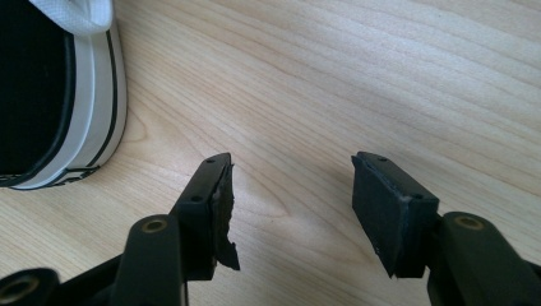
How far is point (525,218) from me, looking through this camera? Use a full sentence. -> From the viewpoint of this photo, point (525,218) is 10.9 centimetres away.
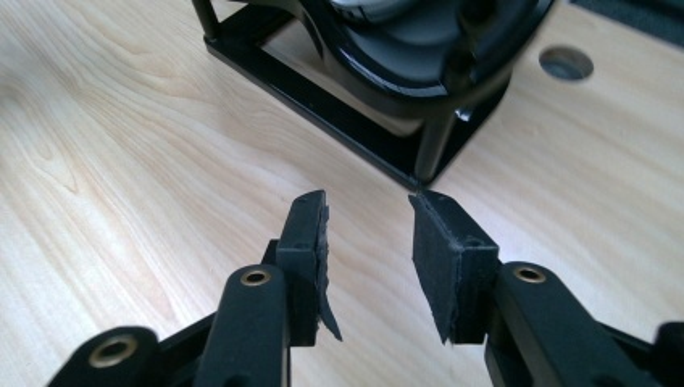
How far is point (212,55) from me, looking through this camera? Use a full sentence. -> From the viewpoint of this photo, point (212,55) is 35.4 centimetres away.
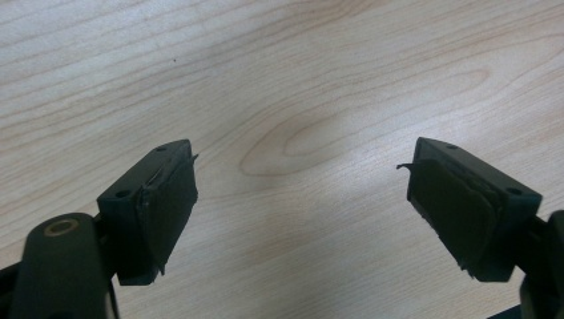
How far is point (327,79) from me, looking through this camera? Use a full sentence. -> From the viewpoint of this photo, point (327,79) is 13.2 centimetres away.
